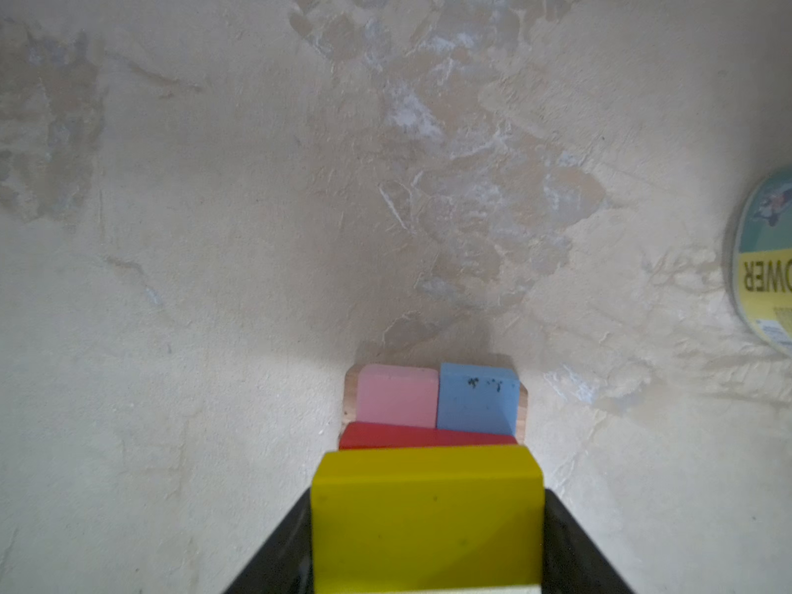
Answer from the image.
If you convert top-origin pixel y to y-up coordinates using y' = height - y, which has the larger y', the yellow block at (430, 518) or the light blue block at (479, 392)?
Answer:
the light blue block
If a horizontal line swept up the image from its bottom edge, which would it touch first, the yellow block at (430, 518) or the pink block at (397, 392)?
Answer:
the yellow block
